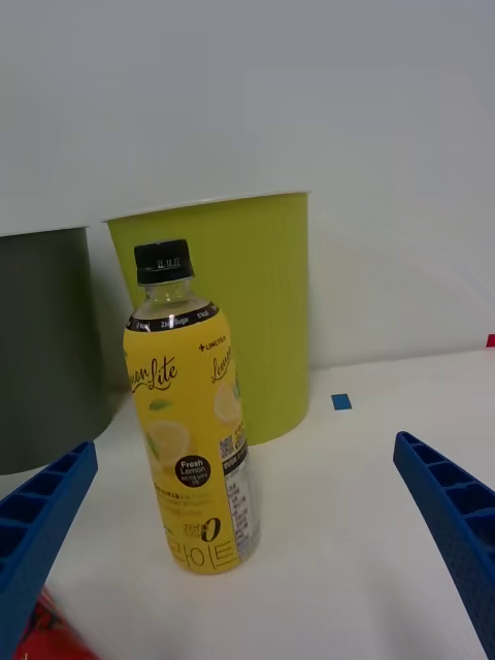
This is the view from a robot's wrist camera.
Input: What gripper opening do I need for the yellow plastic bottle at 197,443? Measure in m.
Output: Looks like 0.060 metres.
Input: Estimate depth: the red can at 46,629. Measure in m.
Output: 0.180 metres from the camera.
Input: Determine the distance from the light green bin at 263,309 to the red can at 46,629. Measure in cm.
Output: About 25.5 centimetres apart.
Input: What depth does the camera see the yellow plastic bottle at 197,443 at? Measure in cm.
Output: 22.5 centimetres, roughly.
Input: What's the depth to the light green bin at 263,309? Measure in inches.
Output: Somewhere near 14.0 inches.
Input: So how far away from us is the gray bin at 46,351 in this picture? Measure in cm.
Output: It's roughly 39.3 centimetres from the lens.
